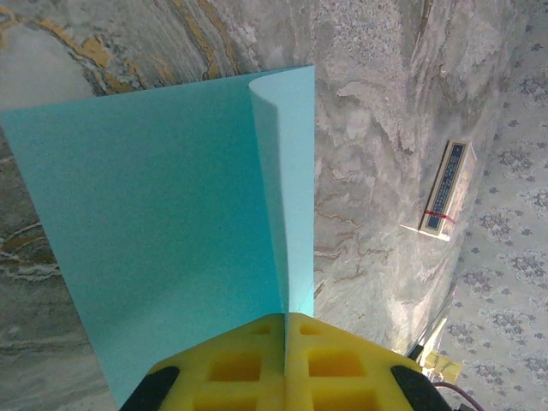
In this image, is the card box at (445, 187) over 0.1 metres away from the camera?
Yep.

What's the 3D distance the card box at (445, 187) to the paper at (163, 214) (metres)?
0.277 metres.

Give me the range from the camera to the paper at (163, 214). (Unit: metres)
0.090 metres.

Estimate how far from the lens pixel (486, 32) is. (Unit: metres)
0.307 metres.

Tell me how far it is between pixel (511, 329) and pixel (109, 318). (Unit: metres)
0.706 metres.

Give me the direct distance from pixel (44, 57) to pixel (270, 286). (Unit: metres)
0.106 metres.

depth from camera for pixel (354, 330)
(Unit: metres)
0.247 metres.

